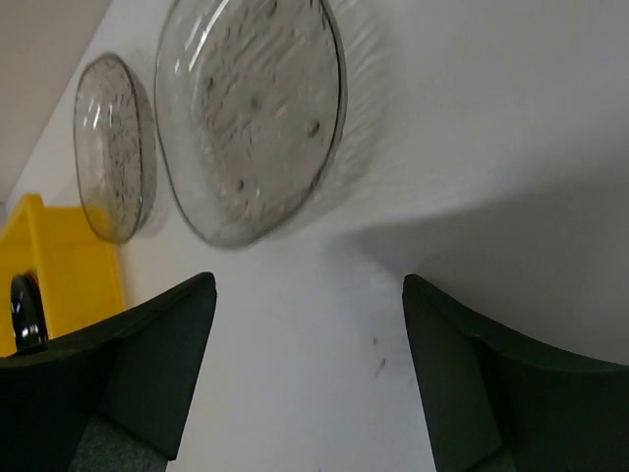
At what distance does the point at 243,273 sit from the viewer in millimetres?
223

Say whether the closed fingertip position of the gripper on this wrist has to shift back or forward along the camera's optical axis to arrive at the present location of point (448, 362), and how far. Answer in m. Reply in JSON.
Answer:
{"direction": "back", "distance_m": 0.054}

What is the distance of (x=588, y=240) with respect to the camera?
0.355ft

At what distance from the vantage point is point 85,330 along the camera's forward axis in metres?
0.09

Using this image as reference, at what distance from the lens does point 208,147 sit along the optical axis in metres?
0.23

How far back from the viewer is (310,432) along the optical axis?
197 mm

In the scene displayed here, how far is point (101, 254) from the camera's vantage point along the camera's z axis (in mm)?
351

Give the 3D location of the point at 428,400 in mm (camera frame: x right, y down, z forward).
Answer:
(31, 49, 112)

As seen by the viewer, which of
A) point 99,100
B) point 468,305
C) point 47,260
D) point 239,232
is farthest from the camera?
point 99,100

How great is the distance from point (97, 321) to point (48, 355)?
12.16 inches

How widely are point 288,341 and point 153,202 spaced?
0.531ft

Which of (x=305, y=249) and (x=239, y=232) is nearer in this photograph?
(x=305, y=249)

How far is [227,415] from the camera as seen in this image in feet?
0.82

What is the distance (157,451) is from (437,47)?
149 mm

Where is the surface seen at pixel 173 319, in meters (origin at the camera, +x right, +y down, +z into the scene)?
(-0.042, 0.024, 0.108)

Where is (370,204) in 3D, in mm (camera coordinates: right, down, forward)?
(19, -12, 158)

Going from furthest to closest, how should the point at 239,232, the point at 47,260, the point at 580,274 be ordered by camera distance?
the point at 47,260 → the point at 239,232 → the point at 580,274

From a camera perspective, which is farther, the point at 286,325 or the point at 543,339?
the point at 286,325

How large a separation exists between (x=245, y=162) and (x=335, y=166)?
6.4cm

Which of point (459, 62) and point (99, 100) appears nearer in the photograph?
point (459, 62)

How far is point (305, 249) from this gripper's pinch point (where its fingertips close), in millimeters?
39

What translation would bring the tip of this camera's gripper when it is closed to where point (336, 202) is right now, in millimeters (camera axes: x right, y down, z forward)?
(12, -33, 21)

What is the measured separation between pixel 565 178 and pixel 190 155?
210 millimetres

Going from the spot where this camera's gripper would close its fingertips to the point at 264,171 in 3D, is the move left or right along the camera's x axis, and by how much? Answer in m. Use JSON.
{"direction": "left", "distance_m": 0.024}

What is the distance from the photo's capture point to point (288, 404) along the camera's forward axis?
0.21 meters

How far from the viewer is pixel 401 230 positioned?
0.490 ft

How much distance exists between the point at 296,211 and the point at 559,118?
0.11m
